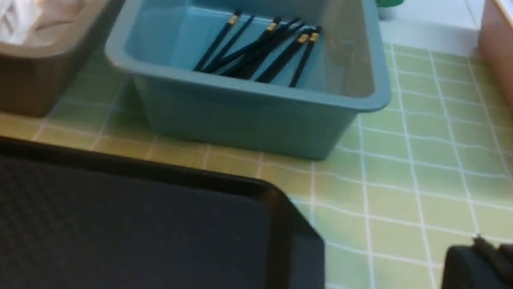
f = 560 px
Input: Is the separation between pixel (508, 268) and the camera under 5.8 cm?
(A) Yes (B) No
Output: (B) No
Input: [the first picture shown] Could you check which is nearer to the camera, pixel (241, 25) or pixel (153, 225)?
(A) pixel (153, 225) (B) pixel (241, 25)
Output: (A) pixel (153, 225)
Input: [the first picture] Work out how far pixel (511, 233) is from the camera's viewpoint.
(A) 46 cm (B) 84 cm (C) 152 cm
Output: (A) 46 cm
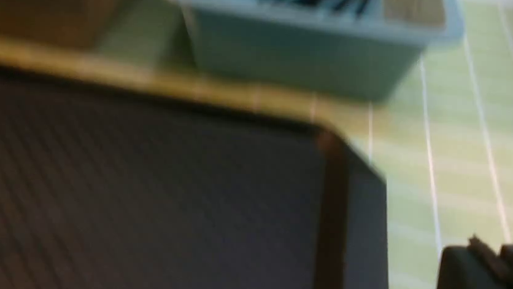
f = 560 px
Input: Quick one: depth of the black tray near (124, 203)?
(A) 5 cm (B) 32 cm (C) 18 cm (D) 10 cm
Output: (B) 32 cm
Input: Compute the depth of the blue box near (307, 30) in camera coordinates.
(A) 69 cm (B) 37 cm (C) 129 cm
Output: (B) 37 cm
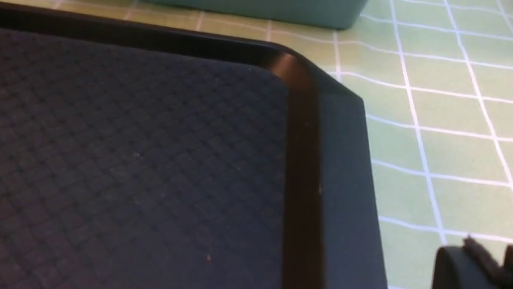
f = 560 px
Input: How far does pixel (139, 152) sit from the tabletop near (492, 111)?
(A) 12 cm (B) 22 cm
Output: (B) 22 cm
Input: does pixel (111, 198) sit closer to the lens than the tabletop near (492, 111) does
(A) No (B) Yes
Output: (B) Yes
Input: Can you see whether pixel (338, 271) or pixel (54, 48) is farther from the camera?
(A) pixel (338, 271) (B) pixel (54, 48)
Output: (B) pixel (54, 48)
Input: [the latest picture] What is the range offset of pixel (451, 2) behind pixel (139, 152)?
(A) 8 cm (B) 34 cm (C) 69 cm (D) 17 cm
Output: (D) 17 cm
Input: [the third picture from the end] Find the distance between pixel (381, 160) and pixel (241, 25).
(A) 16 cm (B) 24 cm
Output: (B) 24 cm
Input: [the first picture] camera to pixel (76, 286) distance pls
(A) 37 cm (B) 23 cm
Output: (A) 37 cm
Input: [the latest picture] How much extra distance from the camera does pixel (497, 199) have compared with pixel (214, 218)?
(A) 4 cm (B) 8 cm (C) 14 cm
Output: (A) 4 cm
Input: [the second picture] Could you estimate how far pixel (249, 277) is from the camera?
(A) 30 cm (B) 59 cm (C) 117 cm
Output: (A) 30 cm
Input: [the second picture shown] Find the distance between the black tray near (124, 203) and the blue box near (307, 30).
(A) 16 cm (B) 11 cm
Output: (A) 16 cm
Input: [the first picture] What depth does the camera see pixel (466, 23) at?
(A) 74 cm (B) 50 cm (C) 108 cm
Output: (A) 74 cm
